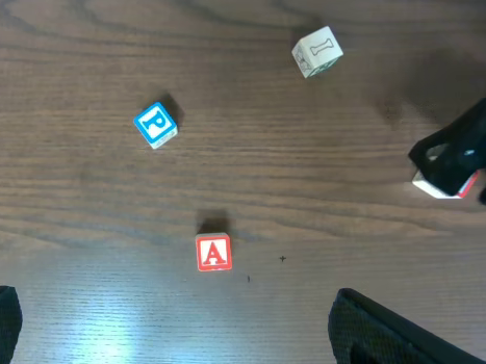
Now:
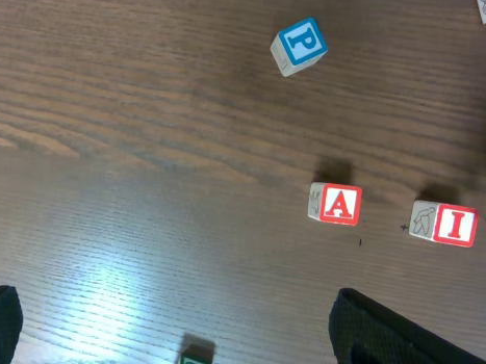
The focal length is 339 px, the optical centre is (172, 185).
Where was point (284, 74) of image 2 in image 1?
[153, 147]
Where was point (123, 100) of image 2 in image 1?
[23, 193]
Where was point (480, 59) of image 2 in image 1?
[310, 106]
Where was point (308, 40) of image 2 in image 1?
[159, 120]
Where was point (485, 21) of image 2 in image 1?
[305, 76]
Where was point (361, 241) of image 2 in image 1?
[249, 278]
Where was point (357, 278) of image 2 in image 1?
[254, 311]
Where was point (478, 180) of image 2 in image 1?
[334, 205]
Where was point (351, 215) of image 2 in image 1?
[225, 261]
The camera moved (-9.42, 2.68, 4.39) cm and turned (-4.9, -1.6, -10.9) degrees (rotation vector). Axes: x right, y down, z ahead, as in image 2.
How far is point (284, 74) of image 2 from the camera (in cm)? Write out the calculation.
In image 1: (153, 147)
Lens distortion: small
With the camera's turn undone = (153, 147) rotated by (4.9, 1.6, 10.9) degrees = (173, 115)
Parallax in x = 173 − 284 = -111 px
Pixels from centre = 173 − 172 = 1 px
Depth = (focal length × move right − pixels from centre × move ahead) ÷ parallax = (339 × (-9.42) − 1 × 4.39) ÷ (-111) = (-3193.38 − 4.39) ÷ (-111) = -3197.77 ÷ (-111) = 28.8 cm
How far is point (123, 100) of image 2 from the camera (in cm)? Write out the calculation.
In image 1: (23, 193)
Lens distortion: small
With the camera's turn undone = (23, 193) rotated by (4.9, 1.6, 10.9) degrees = (37, 137)
Parallax in x = 37 − 123 = -86 px
Pixels from centre = 37 − 172 = -135 px
Depth = (focal length × move right − pixels from centre × move ahead) ÷ parallax = (339 × (-9.42) − (-135) × 4.39) ÷ (-86) = (-3193.38 − (-592.65)) ÷ (-86) = -2600.73 ÷ (-86) = 30.2 cm
